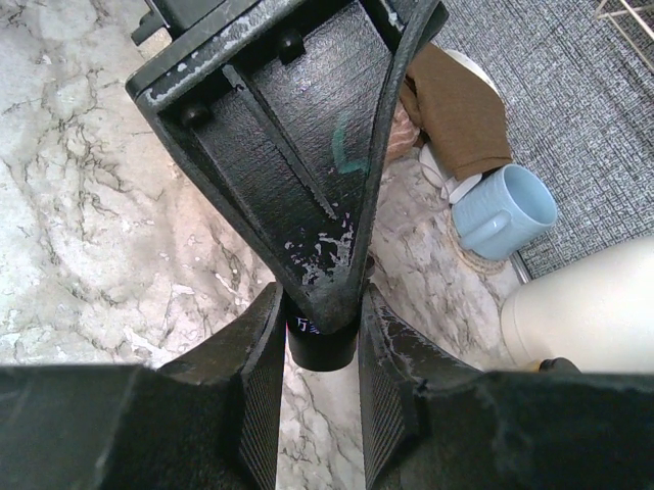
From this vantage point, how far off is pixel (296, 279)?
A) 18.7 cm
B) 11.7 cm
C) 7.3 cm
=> B
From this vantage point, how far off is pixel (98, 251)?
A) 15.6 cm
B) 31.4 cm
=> B
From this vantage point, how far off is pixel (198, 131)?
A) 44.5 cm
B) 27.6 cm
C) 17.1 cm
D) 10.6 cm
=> D
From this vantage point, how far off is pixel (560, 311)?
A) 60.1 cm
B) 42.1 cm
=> B
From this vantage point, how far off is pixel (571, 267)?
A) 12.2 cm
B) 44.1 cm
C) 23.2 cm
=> B
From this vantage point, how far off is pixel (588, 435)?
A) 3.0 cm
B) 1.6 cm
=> A
